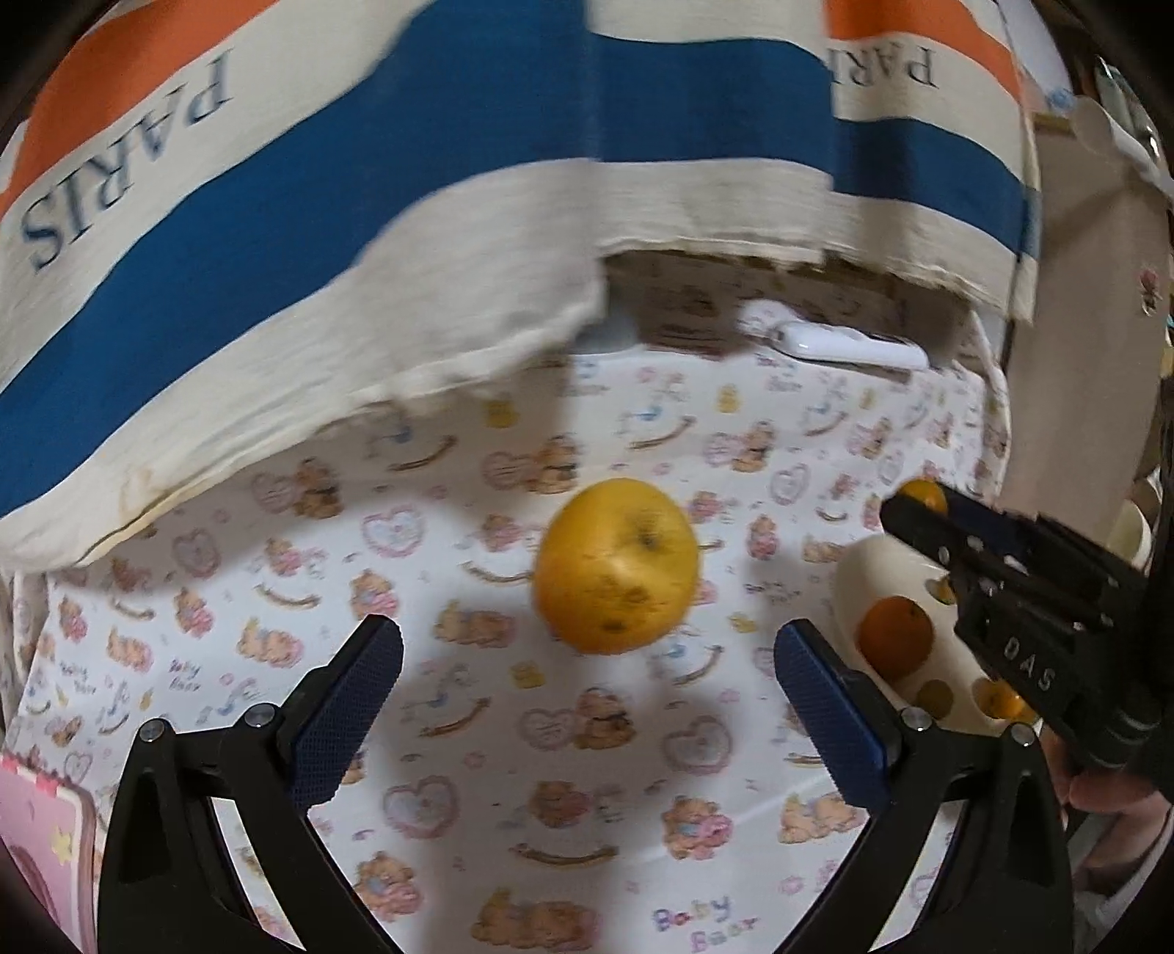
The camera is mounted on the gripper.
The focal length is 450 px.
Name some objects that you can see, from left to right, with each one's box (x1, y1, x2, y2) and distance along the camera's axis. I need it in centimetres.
yellow round fruit: [533, 478, 700, 654]; 19.7 cm
white plate: [825, 534, 1007, 735]; 27.6 cm
orange fruit: [857, 596, 934, 684]; 19.4 cm
orange fruit: [897, 478, 948, 516]; 15.1 cm

